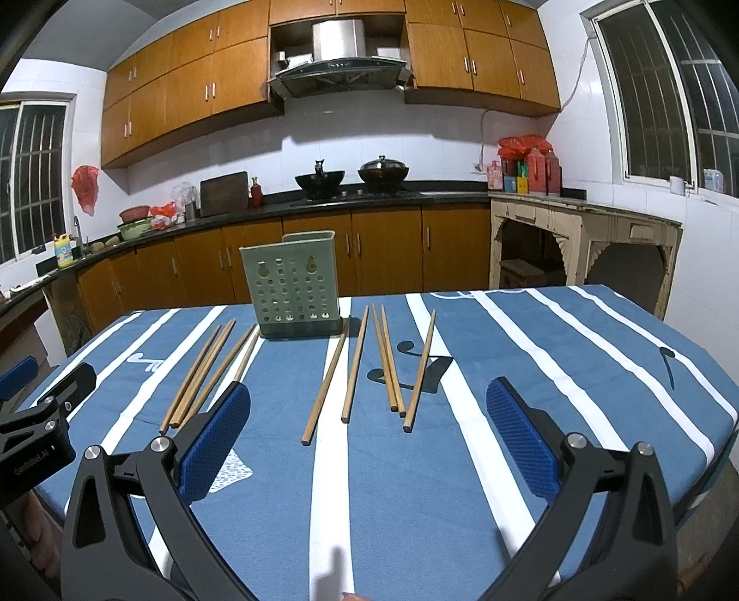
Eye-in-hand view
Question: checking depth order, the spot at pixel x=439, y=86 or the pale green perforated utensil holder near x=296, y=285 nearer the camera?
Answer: pale green perforated utensil holder near x=296, y=285

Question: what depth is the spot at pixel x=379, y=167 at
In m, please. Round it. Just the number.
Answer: 1.57

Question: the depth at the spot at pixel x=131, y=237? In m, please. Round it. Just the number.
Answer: 1.66

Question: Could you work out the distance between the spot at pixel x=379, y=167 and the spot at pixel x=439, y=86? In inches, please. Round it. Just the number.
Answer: 27

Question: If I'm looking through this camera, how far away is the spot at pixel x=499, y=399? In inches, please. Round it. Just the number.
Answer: 4

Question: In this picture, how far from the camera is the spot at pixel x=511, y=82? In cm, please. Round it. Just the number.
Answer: 133

